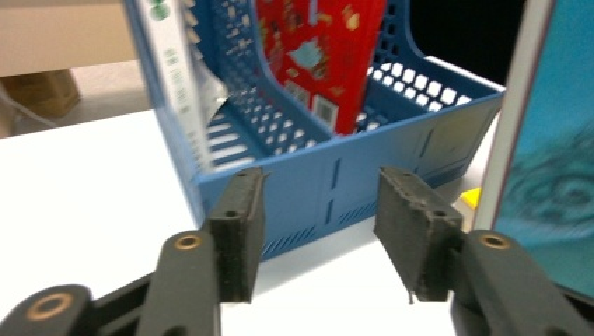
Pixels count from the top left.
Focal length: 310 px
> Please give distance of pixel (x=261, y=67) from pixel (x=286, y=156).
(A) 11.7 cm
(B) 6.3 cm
A
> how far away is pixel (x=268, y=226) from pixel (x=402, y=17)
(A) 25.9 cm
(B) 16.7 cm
A
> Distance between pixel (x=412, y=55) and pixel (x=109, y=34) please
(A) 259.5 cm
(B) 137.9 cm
B
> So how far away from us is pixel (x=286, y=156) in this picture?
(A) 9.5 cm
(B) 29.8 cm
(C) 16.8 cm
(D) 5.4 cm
C
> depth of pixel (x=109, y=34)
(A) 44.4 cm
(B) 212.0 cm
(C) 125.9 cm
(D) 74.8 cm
C
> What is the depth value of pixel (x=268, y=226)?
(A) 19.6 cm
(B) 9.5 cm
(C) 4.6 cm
A
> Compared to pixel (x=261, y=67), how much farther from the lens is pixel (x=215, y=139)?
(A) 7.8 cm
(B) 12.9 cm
A
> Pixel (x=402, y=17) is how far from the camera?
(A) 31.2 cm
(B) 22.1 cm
A
